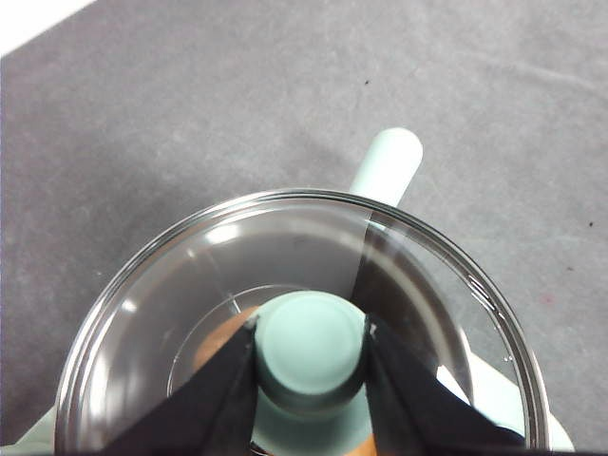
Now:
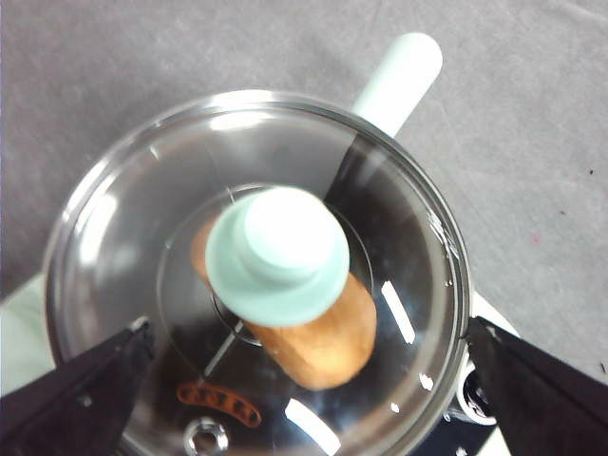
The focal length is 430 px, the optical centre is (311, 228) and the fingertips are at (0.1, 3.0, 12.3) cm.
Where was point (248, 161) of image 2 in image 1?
[256, 262]
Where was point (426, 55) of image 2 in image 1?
[404, 147]
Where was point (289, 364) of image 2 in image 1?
out of view
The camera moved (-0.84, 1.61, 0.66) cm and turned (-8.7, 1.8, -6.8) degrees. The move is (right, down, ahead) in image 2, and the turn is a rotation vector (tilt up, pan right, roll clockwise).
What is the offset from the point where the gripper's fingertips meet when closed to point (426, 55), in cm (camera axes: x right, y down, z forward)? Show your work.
Match in image 1: (404, 147)
Lens distortion: small
Without the rotation = (404, 147) rotated by (8.7, -1.8, 6.8) degrees = (406, 89)
Disparity in y = 89 - 55 = 34 px
Pixels from centre = 89 - 228 = -139 px
Depth = (focal length * move down - pixels from centre * move ahead) / disparity = (430 * 1.61 - (-139) * 0.66) / 34 = (692.3 - (-91.74)) / 34 = 784.04 / 34 = 23.1 cm
Right of the camera = (x - centre x) * depth / focal length = (426 - 311) * 23.1 / 430 = 6.2 cm
Down from the camera = (y - centre y) * depth / focal length = (55 - 228) * 23.1 / 430 = -9.3 cm
From the fingertips = (right, down, depth) - fingertips = (6.2, -9.3, 23.1) - (0.1, 3.0, 12.3) = (6.1, -12.3, 10.8) cm
If I closed now, would that point be between the fingertips? no
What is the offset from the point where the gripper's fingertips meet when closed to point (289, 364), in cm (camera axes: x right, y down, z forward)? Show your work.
Match in image 1: out of view, so can't triangulate
Depth by eye ≈ 17.1 cm
Right of the camera = (x - centre x) * depth / focal length = (289 - 311) * 17.1 / 430 = -0.9 cm
Down from the camera = (y - centre y) * depth / focal length = (364 - 228) * 17.1 / 430 = 5.4 cm
From the fingertips = (right, down, depth) - fingertips = (-0.9, 5.4, 17.1) - (0.1, 3.0, 12.3) = (-1.0, 2.4, 4.8) cm
If I closed now, would that point be between the fingertips? no
